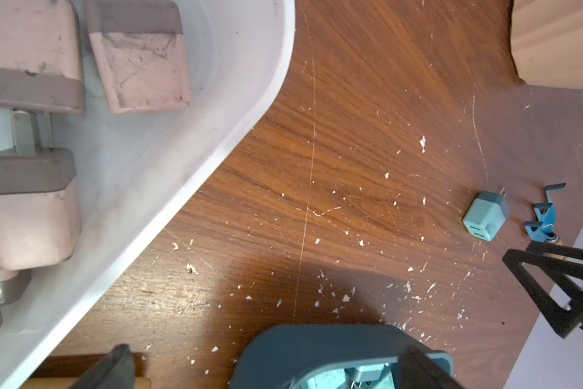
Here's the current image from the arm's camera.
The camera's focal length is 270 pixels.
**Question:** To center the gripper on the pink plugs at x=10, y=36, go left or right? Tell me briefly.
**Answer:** Left, no doubt.

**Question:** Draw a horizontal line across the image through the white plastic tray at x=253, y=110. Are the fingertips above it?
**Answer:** No.

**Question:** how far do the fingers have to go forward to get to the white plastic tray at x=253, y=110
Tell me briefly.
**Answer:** Around 0.06m forward.

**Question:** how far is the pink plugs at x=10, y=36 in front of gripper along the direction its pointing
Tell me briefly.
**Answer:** Roughly 0.06m.

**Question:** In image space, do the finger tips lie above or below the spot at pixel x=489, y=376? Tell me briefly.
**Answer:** The finger tips appear above the spot at pixel x=489, y=376 in the camera image.

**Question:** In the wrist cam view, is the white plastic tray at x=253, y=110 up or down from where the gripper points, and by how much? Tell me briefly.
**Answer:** Roughly 0.06m up.

